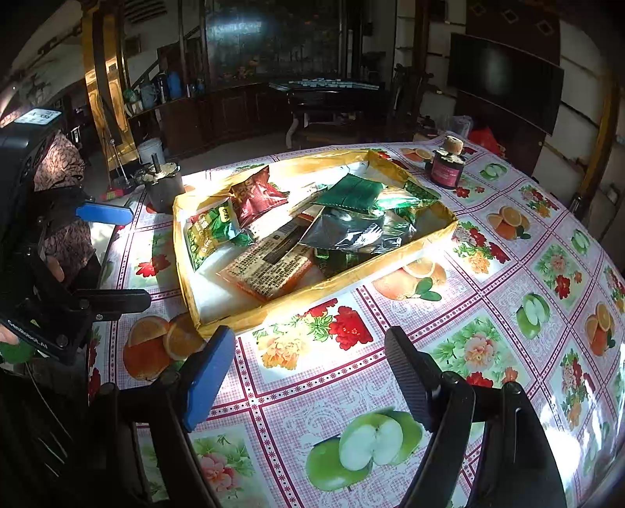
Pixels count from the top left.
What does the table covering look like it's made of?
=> It looks like printed plastic or vinyl, with a glossy shine where the light hits.
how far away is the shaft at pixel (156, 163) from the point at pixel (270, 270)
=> Around 22.3 centimeters, point to point.
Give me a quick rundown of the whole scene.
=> A table with a fruit-and-flower patterned cover holds a shallow yellow-edged tray full of shiny wrapped packets, with a small labelled can near its far right corner. Dark gripper jaws show at the bottom edge, and another dark device with a blue tip is on the left. Behind the table is a dim room with dark wooden furniture and a wall-mounted screen.
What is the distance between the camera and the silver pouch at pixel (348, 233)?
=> 19.2 centimeters, roughly.
